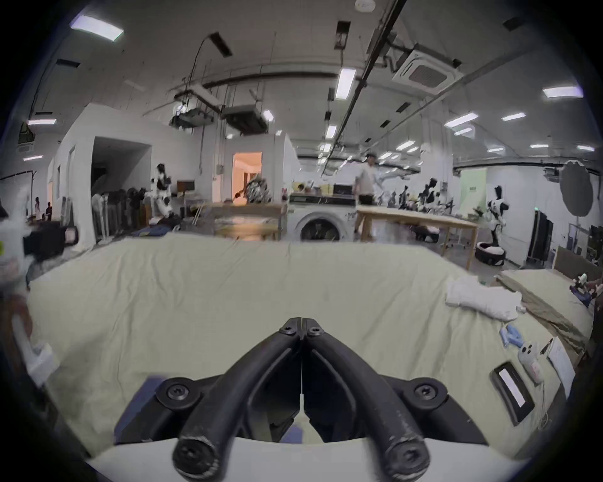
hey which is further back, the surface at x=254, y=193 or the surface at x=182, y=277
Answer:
The surface at x=254, y=193
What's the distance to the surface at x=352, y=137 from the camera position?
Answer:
7.65 m
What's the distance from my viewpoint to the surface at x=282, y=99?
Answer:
6.18 m
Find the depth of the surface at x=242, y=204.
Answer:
1.64 m
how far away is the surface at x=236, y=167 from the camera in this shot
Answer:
6.46 m
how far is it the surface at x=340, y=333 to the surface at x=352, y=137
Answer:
9.36 m
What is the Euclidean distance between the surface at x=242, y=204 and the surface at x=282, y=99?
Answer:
7.37 m
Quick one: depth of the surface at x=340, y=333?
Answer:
0.34 m
